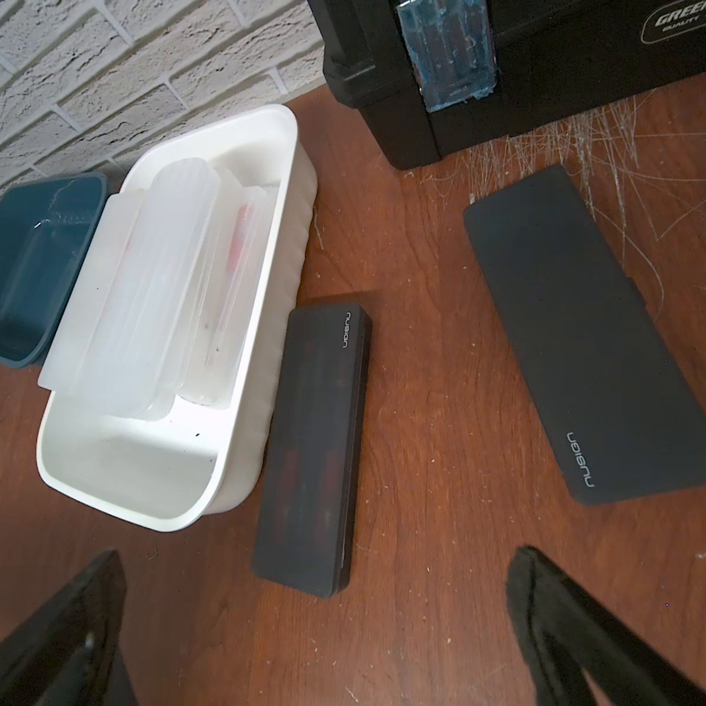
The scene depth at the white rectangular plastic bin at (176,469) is 37.5 centimeters.
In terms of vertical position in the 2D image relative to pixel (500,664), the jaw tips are further up.
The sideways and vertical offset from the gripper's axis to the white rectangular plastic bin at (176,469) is 13.7 centimeters to the left and 17.6 centimeters down.
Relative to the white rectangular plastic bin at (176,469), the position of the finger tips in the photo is lower.
